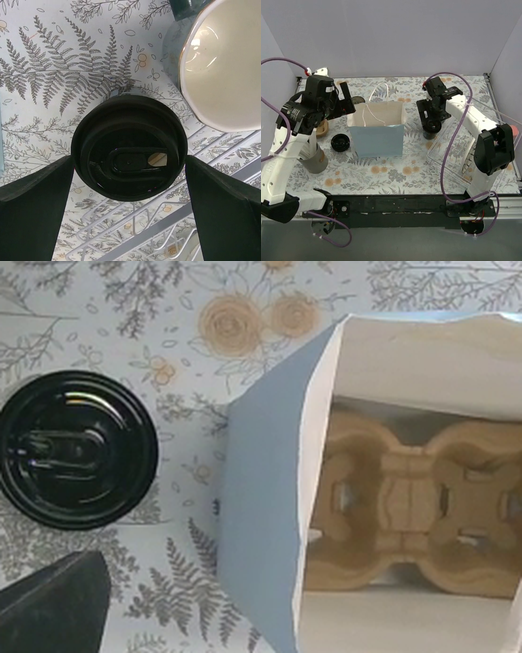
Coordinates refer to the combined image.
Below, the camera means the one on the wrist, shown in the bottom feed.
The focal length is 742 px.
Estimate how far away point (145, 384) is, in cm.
45.5
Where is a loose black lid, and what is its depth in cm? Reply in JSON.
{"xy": [74, 450], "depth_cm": 42.2}
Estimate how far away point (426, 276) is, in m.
0.498
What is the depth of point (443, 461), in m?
0.468
